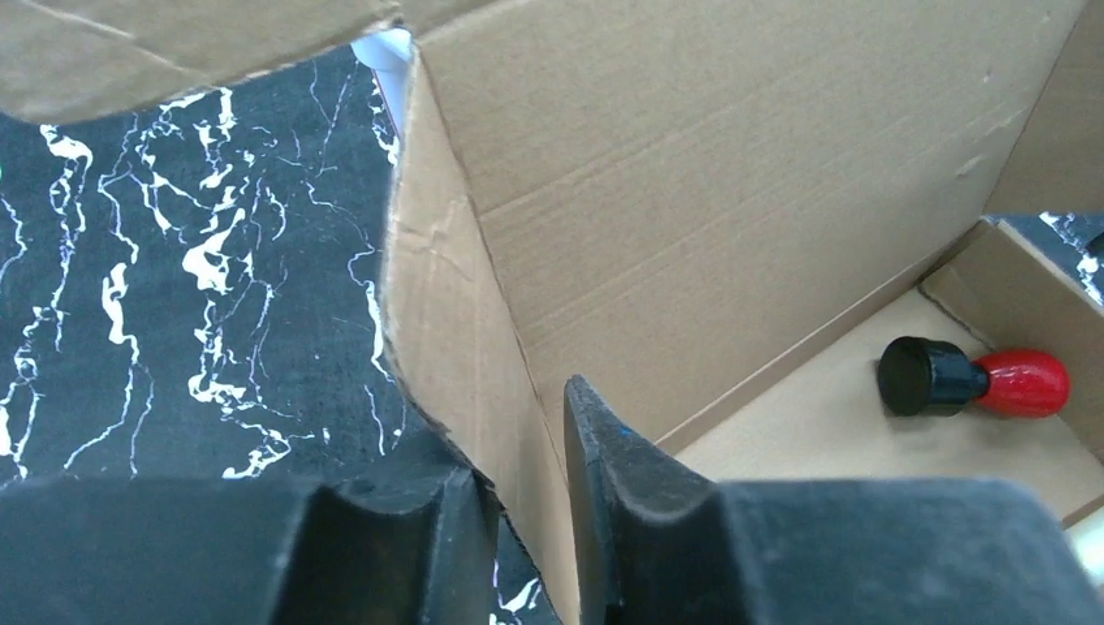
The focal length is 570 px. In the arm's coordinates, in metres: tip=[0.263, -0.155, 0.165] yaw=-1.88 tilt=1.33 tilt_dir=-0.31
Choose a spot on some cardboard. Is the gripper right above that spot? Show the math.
Cardboard: at (703, 175)
Spot straight below the gripper: (531, 483)
Gap right in the picture ≈ 0.047 m
Gap up in the picture ≈ 0.055 m
Picture right, in the arm's axes = (cos(yaw), sin(yaw)) = (cos(-1.88), sin(-1.88)) = (-0.304, -0.953)
Picture up, in the arm's axes = (-sin(yaw), cos(yaw)) = (0.953, -0.304)
Move = gap right × picture right + gap up × picture up = 0.047 × (-0.304, -0.953) + 0.055 × (0.953, -0.304) = (0.038, -0.062) m
New position = tip + move = (0.263, -0.155) + (0.038, -0.062) = (0.301, -0.217) m
Length of the move = √(0.038² + (-0.062)²) = 0.073 m
Lined up (within 0.02 m)? 0.073 ≥ 0.02, so no
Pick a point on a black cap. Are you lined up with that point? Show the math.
Black cap: at (930, 378)
Spot straight below the gripper: (531, 483)
Gap right in the picture ≈ 0.194 m
Gap up in the picture ≈ 0.044 m
Picture right, in the arm's axes = (cos(yaw), sin(yaw)) = (cos(-1.88), sin(-1.88)) = (-0.304, -0.953)
Picture up, in the arm's axes = (-sin(yaw), cos(yaw)) = (0.953, -0.304)
Move = gap right × picture right + gap up × picture up = 0.194 × (-0.304, -0.953) + 0.044 × (0.953, -0.304) = (-0.017, -0.198) m
New position = tip + move = (0.263, -0.155) + (-0.017, -0.198) = (0.246, -0.353) m
Length of the move = √((-0.017)² + (-0.198)²) = 0.199 m
Lined up (within 0.02 m)? 0.199 ≥ 0.02, so no
